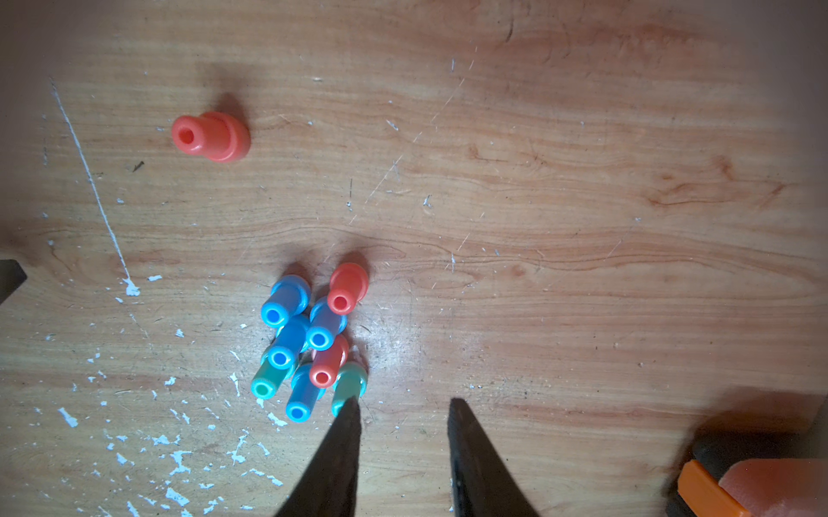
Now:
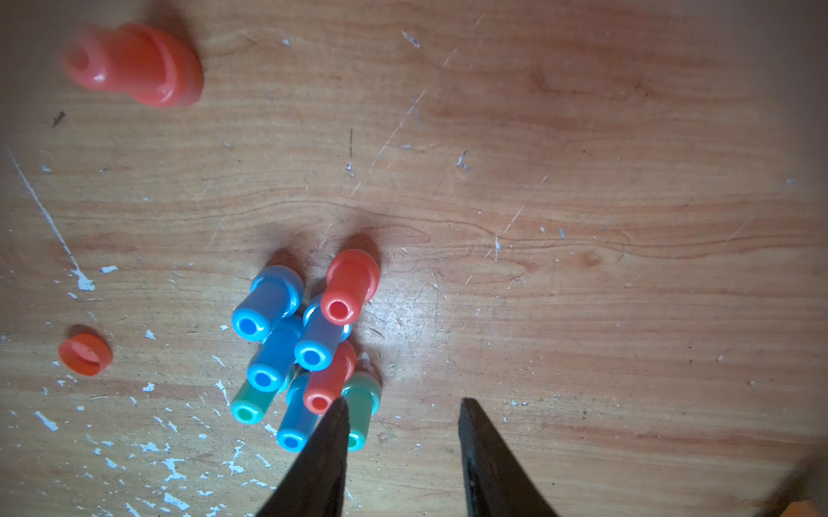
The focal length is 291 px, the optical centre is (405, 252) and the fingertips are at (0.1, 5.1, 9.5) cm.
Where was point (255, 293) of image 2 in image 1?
[277, 293]
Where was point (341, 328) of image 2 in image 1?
[340, 319]
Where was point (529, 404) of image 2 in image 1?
[483, 387]
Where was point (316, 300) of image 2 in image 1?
[321, 301]
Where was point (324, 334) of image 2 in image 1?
[328, 323]
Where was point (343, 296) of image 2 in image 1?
[344, 293]
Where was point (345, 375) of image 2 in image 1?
[340, 361]
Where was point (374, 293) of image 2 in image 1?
[364, 295]
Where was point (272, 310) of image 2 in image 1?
[290, 305]
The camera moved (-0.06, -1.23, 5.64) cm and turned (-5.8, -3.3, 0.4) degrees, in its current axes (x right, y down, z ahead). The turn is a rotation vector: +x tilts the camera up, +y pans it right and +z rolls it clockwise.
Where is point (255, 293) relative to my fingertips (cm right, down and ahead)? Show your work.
In image 1: (277, 293)
Lens distortion: small
With the camera's turn undone = (277, 293) rotated by (5.8, 3.3, -0.4) degrees = (298, 263)
Disparity in x = 298 - 255 = 43 px
Pixels from centre = 298 - 405 = -107 px
Depth = (focal length * move right - pixels from centre * move ahead) / disparity = (291 * (-0.06) - (-107) * 5.64) / 43 = (-17.46 - (-603.48)) / 43 = 586.02 / 43 = 13.6 cm
Right of the camera = (x - centre x) * depth / focal length = (255 - 405) * 13.6 / 291 = -7.0 cm
Down from the camera = (y - centre y) * depth / focal length = (293 - 252) * 13.6 / 291 = 1.9 cm
Offset = (right, down, depth) - fingertips = (-7.0, 1.9, 13.6) - (0.1, 5.1, 9.5) = (-7.1, -3.2, 4.1) cm
Between the fingers? no
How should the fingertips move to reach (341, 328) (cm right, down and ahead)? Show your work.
In image 1: (340, 319)
Lens distortion: small
With the camera's turn undone = (340, 319) rotated by (5.8, 3.3, -0.4) degrees = (359, 288)
Disparity in y = 288 - 328 = -40 px
Pixels from centre = 288 - 252 = 36 px
Depth = (focal length * move down - pixels from centre * move ahead) / disparity = (291 * (-1.23) - 36 * 5.64) / (-40) = (-357.93 - 203.04) / (-40) = -560.97 / (-40) = 14.0 cm
Right of the camera: about -3.1 cm
Down from the camera: about 3.4 cm
Offset = (right, down, depth) - fingertips = (-3.1, 3.4, 14.0) - (0.1, 5.1, 9.5) = (-3.2, -1.7, 4.5) cm
Between the fingers? no
